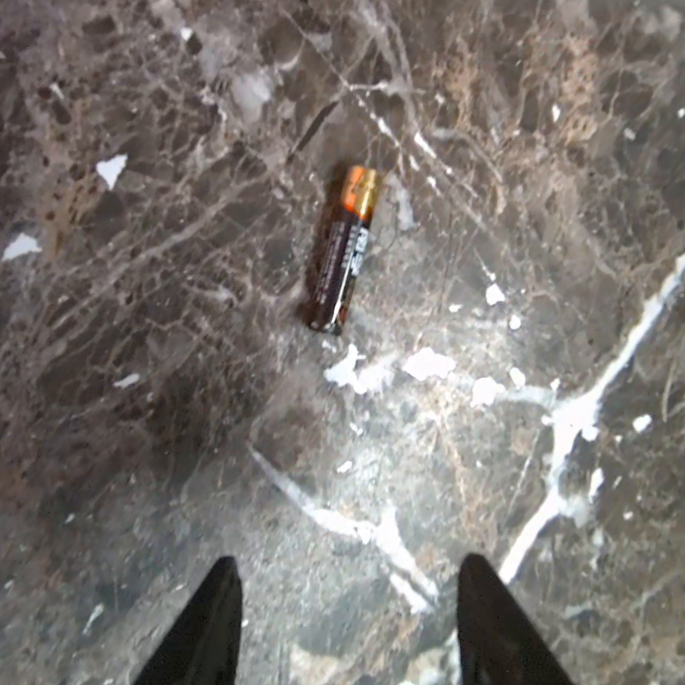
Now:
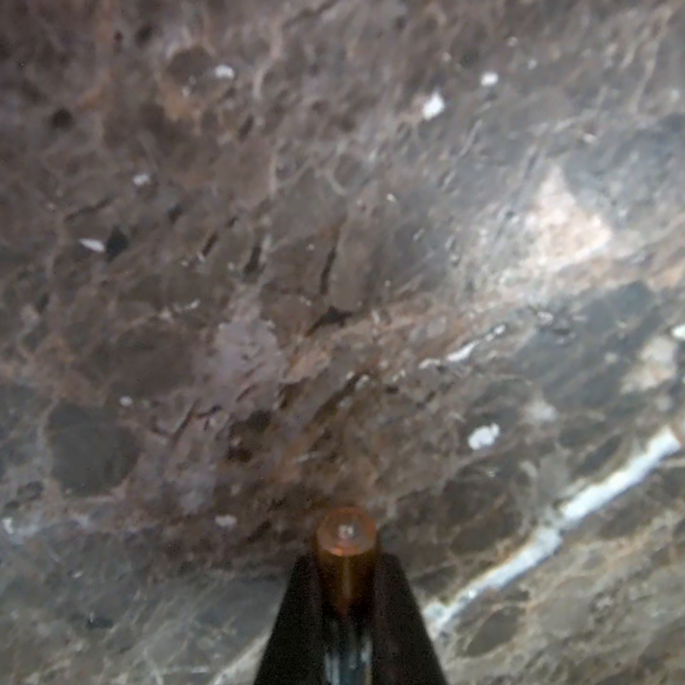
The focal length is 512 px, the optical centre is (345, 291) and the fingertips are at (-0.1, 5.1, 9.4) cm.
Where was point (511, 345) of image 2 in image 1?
out of view
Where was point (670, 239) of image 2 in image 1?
[368, 648]
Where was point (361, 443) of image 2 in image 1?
out of view
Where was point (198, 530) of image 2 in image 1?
out of view
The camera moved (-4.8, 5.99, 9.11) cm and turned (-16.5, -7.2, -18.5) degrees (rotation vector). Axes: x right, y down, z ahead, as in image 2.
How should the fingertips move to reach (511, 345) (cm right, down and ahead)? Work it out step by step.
Same point in image 1: out of view, so can't triangulate
Estimated depth ≈ 8.4 cm
Right of the camera = (x − centre x) × depth / focal length = (511 − 345) × 8.4 / 512 = 2.7 cm
Down from the camera = (y − centre y) × depth / focal length = (345 − 291) × 8.4 / 512 = 0.9 cm
Offset = (right, down, depth) − fingertips = (2.7, 0.9, 8.4) − (-0.1, 5.1, 9.4) = (2.8, -4.2, -1.0) cm
Between the fingers? no
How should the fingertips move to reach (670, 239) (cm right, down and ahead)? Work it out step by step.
Same point in image 1: (368, 648)
Lens distortion: small
With the camera's turn undone = (368, 648) rotated by (16.5, 7.2, 18.5) degrees = (347, 464)
Disparity in x = 347 − 670 = -323 px
Pixels from centre = 347 − 345 = 2 px
Depth = (focal length × move right − pixels from centre × move ahead) / disparity = (512 × (-4.8) − 2 × 9.11) / (-323) = (-2457.6 − 18.22) / (-323) = -2475.82 / (-323) = 7.7 cm
Right of the camera = (x − centre x) × depth / focal length = (670 − 345) × 7.7 / 512 = 4.9 cm
Down from the camera = (y − centre y) × depth / focal length = (239 − 291) × 7.7 / 512 = -0.8 cm
Offset = (right, down, depth) − fingertips = (4.9, -0.8, 7.7) − (-0.1, 5.1, 9.4) = (5.0, -5.9, -1.7) cm
Between the fingers? no
